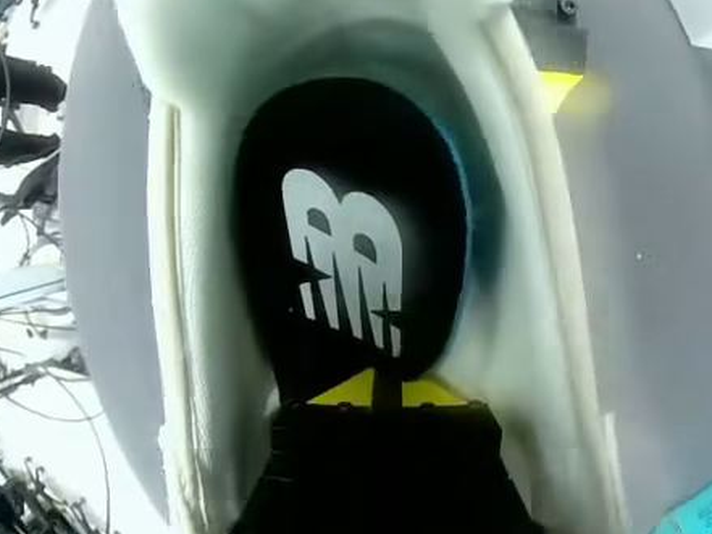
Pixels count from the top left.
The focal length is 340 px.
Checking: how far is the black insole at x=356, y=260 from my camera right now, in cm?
11.4 cm
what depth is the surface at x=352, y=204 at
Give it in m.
0.112 m
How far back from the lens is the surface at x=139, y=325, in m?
0.159 m
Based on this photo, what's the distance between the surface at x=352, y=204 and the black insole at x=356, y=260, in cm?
1.9 cm
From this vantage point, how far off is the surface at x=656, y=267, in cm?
10.8 cm
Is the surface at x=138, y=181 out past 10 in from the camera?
no
